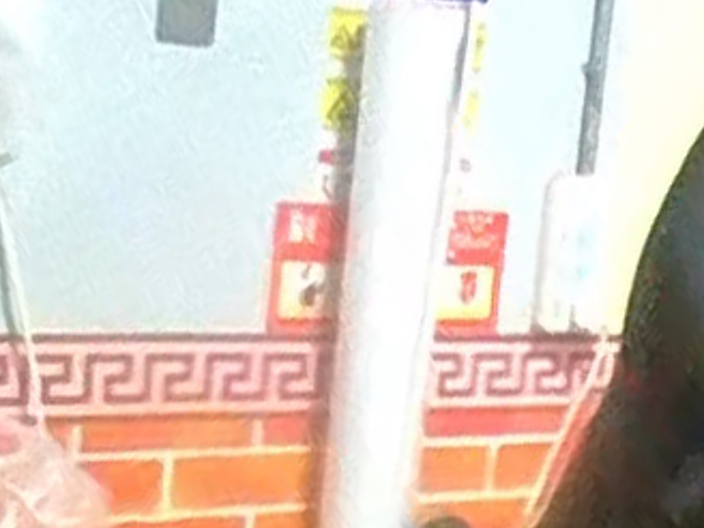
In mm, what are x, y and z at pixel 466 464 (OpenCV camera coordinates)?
(129, 226, 1664)

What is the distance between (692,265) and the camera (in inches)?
10.37

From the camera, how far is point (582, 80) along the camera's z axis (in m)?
1.703

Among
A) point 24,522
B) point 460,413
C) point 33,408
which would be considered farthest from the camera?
point 460,413

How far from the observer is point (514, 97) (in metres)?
1.622

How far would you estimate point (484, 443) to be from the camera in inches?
66.46

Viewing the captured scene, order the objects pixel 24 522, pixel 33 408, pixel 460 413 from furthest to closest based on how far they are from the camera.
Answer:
pixel 460 413 → pixel 33 408 → pixel 24 522

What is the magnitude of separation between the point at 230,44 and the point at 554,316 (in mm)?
488

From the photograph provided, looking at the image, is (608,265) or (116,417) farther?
(608,265)

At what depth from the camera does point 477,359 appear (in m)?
1.649

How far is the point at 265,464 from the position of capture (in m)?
1.583

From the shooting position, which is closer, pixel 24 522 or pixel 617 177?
pixel 24 522

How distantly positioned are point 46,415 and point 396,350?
36.7 cm

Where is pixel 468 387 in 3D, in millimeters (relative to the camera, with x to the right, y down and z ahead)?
(131, 138, 1652)

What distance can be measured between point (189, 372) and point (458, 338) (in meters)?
0.299

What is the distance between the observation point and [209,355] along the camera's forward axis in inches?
60.54

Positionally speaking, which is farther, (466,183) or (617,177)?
(617,177)

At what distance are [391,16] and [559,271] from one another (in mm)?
370

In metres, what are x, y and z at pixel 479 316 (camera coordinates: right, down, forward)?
(0.142, 0.058, 1.640)

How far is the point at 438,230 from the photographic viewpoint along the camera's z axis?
5.125 feet

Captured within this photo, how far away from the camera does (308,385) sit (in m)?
1.590

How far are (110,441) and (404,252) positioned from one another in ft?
1.178

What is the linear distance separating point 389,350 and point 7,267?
40.9 cm
